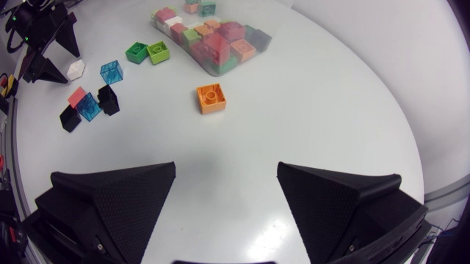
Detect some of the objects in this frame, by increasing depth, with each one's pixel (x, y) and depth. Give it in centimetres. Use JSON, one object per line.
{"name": "green toy brick", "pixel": [205, 9], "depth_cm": 15.4}
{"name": "orange toy brick", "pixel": [213, 24], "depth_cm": 16.8}
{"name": "red toy brick", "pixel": [232, 31], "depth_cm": 17.5}
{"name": "clear plastic container", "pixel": [222, 36], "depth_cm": 17.6}
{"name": "translucent blue toy brick", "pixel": [87, 107], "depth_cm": 17.9}
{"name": "black toy brick", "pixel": [108, 101], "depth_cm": 18.1}
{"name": "orange toy brick", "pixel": [204, 31], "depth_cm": 18.9}
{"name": "red toy brick", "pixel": [220, 49], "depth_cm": 19.5}
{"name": "translucent blue toy brick", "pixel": [111, 72], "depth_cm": 21.2}
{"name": "orange toy brick", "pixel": [211, 98], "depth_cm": 21.8}
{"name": "lime green toy brick", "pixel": [190, 37], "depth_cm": 22.3}
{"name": "orange toy brick", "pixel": [241, 49], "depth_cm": 22.9}
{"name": "black toy brick", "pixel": [258, 39], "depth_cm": 23.5}
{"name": "green toy brick", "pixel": [137, 53], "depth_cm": 23.9}
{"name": "lime green toy brick", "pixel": [158, 52], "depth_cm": 24.3}
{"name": "red toy brick", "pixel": [161, 15], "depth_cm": 24.3}
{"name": "green toy brick", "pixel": [229, 65], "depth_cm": 24.3}
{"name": "red toy brick", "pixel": [176, 30], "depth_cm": 24.3}

